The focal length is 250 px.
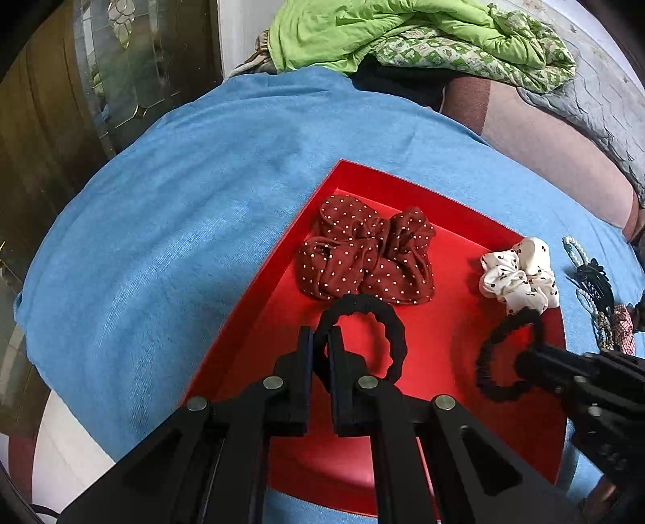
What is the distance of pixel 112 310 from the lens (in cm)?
14.4

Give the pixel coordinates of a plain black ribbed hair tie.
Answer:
(365, 335)

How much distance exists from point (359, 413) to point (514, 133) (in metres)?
0.655

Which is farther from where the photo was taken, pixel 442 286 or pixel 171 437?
pixel 442 286

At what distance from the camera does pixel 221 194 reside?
0.727 feet

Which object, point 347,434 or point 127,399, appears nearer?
point 347,434

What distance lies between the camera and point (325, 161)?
264 millimetres

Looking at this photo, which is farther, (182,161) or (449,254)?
(182,161)

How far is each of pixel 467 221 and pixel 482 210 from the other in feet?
0.269

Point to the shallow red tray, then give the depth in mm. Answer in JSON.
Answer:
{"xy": [444, 363], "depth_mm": 140}

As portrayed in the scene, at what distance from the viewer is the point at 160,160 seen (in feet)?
0.845

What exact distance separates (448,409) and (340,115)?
42.2 cm

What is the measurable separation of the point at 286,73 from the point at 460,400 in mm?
651

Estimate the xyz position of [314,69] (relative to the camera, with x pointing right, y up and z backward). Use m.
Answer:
(-0.015, 0.462, -0.432)

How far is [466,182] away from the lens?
28.0 cm

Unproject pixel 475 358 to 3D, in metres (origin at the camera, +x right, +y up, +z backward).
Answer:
(0.109, -0.061, -0.143)

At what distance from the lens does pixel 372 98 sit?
1.383 feet

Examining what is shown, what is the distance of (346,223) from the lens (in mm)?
159

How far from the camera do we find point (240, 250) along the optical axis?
0.186 m
